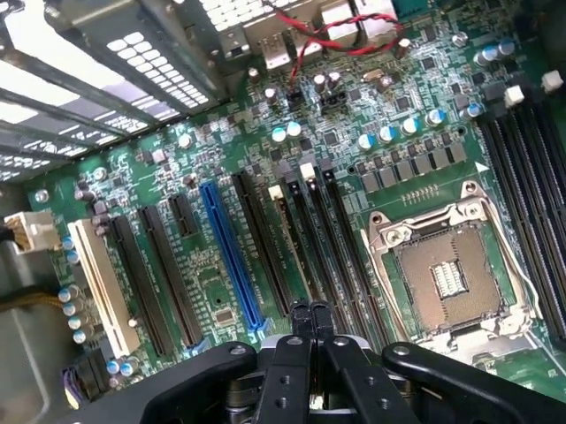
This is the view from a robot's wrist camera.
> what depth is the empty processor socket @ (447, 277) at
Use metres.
0.204 m.
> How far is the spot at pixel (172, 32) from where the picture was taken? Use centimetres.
13.0 cm.
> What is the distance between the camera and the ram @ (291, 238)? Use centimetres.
20.9 cm.
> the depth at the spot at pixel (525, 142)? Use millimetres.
195 mm.
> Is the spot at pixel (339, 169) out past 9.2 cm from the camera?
Yep.
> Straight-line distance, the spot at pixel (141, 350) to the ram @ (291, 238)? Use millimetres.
121 mm.
